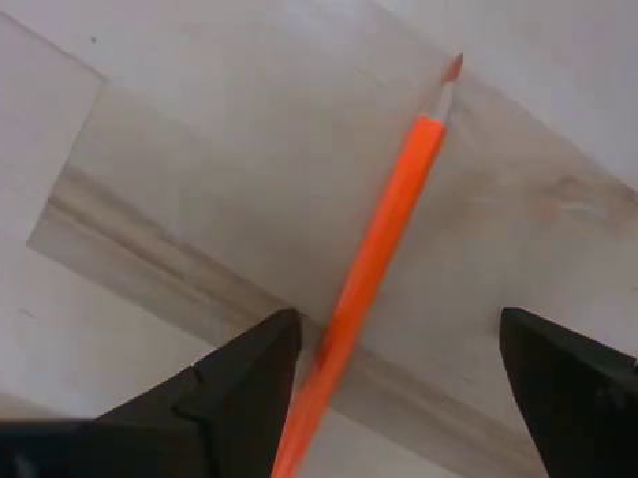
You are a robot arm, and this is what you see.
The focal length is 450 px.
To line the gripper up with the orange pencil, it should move 0 centimeters to the right and 4 centimeters up.
